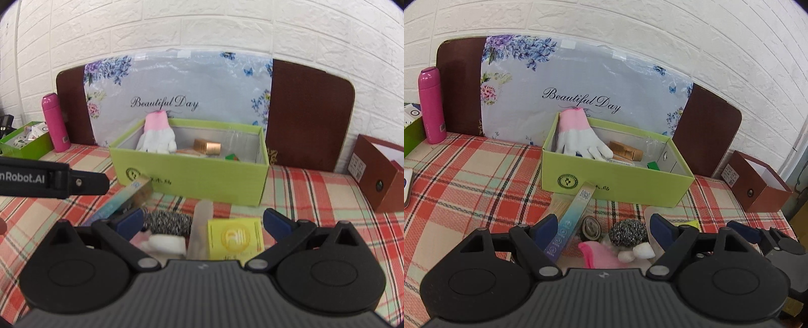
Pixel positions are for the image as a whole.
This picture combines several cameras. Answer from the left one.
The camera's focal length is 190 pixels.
Which is further into the scene, the surface at (93,38) or the yellow packet at (236,237)?
the surface at (93,38)

depth from camera for the surface at (274,63)
No need to be exact.
approximately 0.33 meters

Work out how far the surface at (159,36) is from the camera's viewpoint. No need to be exact.
approximately 0.35 meters

